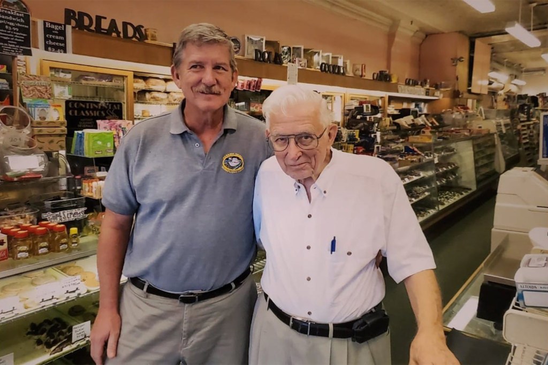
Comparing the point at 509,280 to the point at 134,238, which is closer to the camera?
the point at 134,238

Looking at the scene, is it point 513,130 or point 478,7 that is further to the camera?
point 513,130

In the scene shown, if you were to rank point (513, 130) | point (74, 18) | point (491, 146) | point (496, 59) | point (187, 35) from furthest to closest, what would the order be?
point (496, 59) → point (513, 130) → point (491, 146) → point (74, 18) → point (187, 35)

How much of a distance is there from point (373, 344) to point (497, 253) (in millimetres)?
1972

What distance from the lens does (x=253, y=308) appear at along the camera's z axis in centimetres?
192

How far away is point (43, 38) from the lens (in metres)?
3.12

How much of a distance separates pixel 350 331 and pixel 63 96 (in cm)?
380

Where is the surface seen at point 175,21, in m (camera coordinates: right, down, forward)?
(-1.33, -2.18, 5.54)

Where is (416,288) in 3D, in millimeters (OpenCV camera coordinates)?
(500, 372, 1443)

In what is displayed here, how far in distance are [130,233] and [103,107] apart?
2.99 metres

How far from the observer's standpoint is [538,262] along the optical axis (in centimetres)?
170

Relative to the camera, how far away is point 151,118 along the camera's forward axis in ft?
6.03

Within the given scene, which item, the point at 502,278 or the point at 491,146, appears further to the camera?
the point at 491,146

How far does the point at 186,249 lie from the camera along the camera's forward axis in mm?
1702

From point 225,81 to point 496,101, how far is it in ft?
49.5

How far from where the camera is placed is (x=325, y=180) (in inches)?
61.3

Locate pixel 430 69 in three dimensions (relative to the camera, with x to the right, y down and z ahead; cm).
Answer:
(467, -338, 1224)

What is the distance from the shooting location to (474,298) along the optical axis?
269 cm

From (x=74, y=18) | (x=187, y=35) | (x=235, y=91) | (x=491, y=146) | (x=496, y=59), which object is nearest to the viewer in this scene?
(x=187, y=35)

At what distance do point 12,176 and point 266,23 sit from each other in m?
5.46

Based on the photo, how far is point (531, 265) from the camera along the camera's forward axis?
1.68 meters

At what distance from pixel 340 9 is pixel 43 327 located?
7.99m

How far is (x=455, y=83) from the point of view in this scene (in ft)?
37.8
